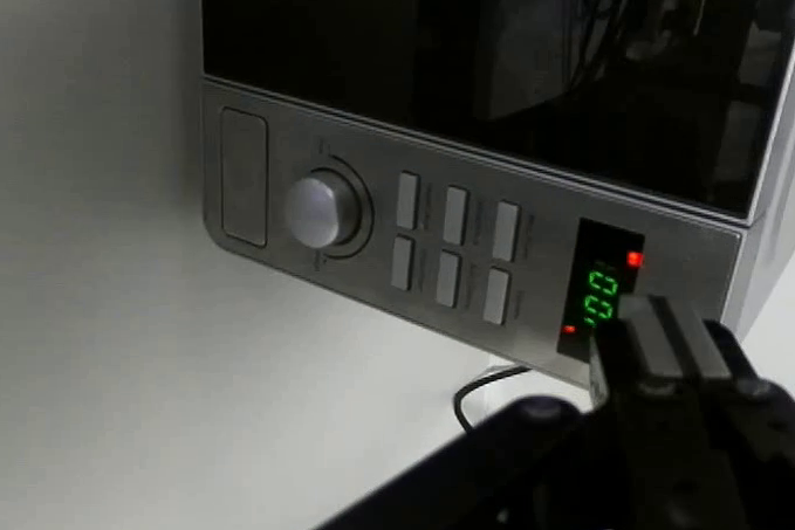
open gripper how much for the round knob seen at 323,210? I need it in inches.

1.2

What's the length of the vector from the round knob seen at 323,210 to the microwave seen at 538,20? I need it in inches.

4.7

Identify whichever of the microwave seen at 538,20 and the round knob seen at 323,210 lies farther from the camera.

round knob

